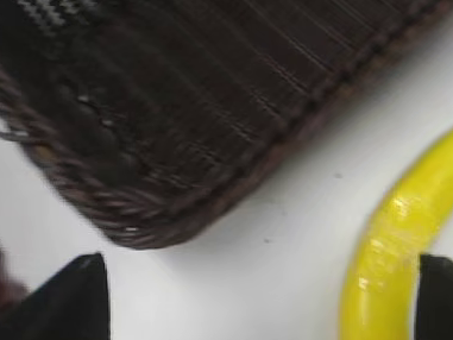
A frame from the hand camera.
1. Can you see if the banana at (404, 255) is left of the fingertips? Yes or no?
No.
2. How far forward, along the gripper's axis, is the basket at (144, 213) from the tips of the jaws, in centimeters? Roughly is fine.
12 cm.
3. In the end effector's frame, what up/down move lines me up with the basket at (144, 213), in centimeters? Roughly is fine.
Down: 4 cm.
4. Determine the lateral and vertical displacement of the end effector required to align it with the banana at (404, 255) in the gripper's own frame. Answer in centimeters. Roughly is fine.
Right: 8 cm and down: 9 cm.
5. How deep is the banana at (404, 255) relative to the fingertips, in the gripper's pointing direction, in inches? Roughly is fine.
7 in.
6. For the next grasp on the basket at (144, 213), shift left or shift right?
Left.
